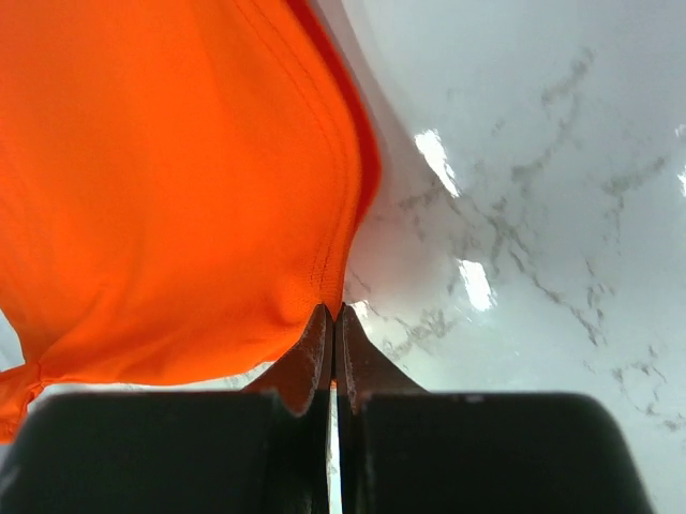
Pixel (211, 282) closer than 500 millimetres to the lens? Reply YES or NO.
YES
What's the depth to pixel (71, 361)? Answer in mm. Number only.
324
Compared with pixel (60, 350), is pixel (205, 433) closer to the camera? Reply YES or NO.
YES
